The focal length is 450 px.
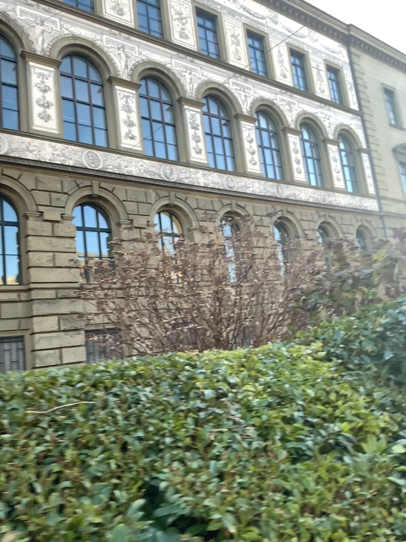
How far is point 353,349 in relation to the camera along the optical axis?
2436 mm

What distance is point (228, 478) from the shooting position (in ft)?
4.19

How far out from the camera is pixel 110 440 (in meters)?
1.37

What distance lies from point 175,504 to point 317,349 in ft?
4.98

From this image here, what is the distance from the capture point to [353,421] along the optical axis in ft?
5.80

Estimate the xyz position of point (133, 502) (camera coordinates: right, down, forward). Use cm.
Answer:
(-17, 60, 113)

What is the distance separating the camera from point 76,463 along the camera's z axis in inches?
48.5

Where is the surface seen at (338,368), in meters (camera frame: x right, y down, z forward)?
(0.69, 0.52, 2.28)

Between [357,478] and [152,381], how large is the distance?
0.83 meters

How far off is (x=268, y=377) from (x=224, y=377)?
0.69 ft

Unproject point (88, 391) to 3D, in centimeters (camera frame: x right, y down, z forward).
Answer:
(-42, 47, 165)

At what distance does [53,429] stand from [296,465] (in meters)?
0.76

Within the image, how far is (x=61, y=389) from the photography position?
5.32 feet

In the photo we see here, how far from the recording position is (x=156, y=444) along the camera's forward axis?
1.39m

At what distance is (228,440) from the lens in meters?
1.48

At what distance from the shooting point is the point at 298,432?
1.62 m
